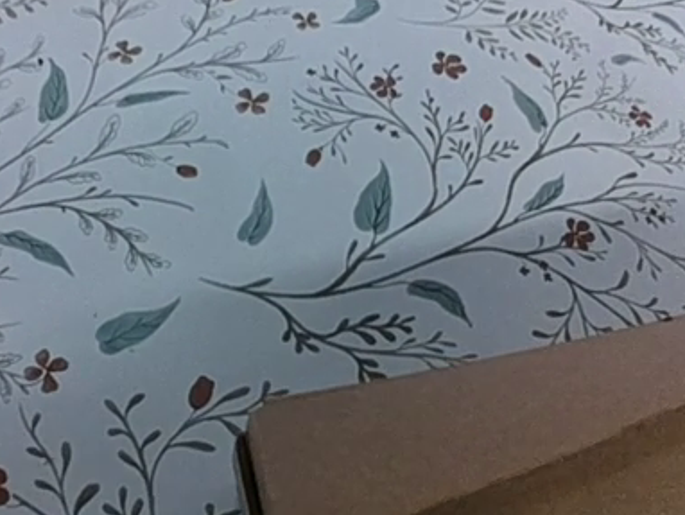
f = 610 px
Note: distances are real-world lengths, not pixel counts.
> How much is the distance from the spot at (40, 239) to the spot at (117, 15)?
Between the spot at (40, 239) and the spot at (117, 15), the distance is 11.6 cm.
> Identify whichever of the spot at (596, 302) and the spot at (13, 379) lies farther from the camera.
Between the spot at (596, 302) and the spot at (13, 379), the greater distance from the camera belongs to the spot at (596, 302).
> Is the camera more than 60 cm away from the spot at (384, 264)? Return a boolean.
false
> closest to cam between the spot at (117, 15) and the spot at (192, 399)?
In the comparison between the spot at (117, 15) and the spot at (192, 399), the closer to the camera is the spot at (192, 399).
